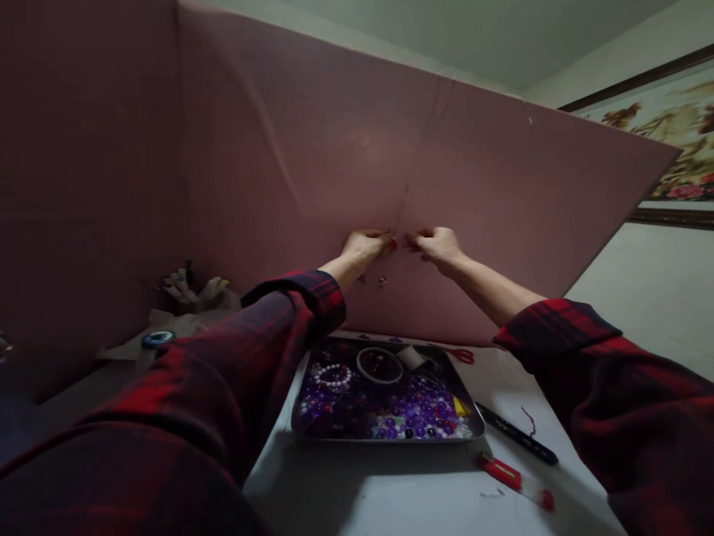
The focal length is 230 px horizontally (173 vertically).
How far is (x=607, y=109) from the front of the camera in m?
1.204

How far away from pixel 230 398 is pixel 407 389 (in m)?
0.320

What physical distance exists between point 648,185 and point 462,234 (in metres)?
0.353

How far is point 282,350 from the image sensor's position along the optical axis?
0.189 meters

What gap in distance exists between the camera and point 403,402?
34.9cm

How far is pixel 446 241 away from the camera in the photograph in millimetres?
316

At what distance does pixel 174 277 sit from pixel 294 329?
0.368 m

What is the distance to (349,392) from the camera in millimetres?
350

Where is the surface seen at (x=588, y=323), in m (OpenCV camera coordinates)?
(0.201, 0.064, 0.179)

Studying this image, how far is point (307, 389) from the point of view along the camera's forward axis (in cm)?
35.3

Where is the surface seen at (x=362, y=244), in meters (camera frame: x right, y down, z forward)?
(0.010, -0.045, 0.329)

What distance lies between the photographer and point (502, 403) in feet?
1.252

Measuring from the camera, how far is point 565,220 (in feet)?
1.272

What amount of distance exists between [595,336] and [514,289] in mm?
83

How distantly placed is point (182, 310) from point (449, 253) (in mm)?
495

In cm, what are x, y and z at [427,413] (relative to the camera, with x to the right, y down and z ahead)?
(10.8, 28.9, 33.6)

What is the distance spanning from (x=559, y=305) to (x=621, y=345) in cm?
5.5

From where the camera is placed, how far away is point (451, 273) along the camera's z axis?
0.980 ft
